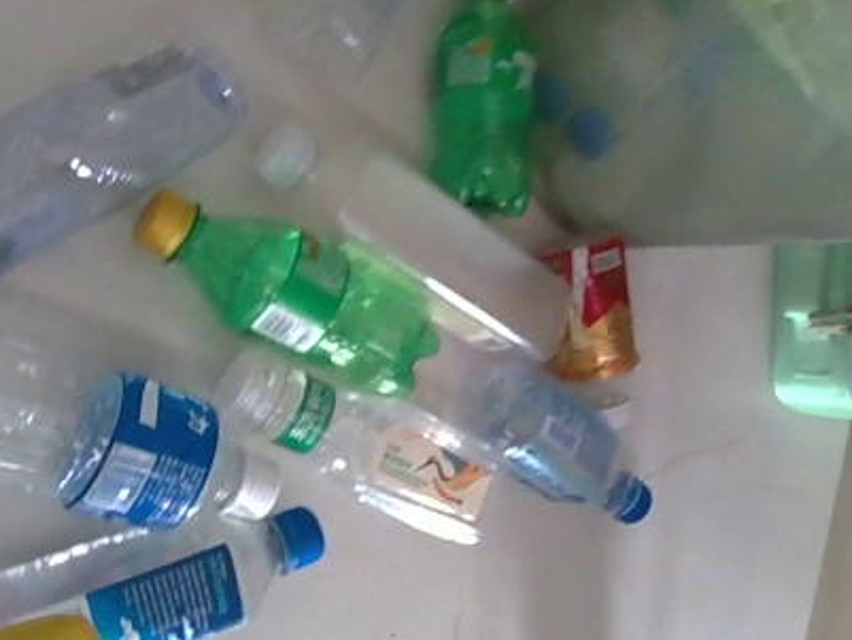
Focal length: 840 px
Input: If the white cap @ (285, 154) rested centered on top of the green bottle @ (304, 292), would it hide the green bottle @ (304, 292) from a camera looking straight down?
Output: No.
Input: If you wanted to hide one of these under the other, which would go underneath, the white cap @ (285, 154) or the green bottle @ (304, 292)?
Output: The white cap.
Input: Moving the white cap @ (285, 154) away from the photo's centre by pulling: which side is the puller on, left or right?
Output: Left.
